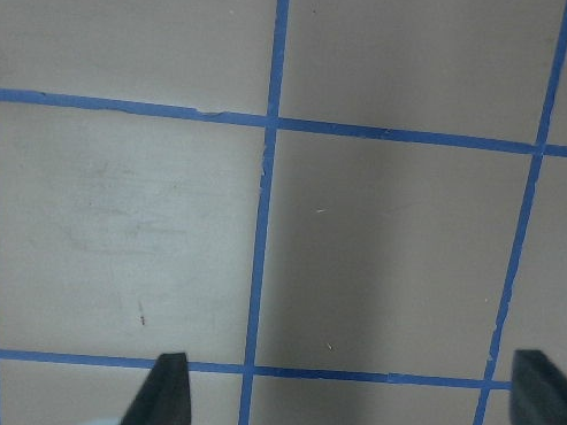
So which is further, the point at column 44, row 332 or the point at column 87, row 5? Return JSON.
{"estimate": "point at column 44, row 332"}

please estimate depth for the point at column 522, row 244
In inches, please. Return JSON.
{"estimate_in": 19.3}

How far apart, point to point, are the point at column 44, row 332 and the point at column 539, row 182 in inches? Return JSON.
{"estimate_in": 18.7}

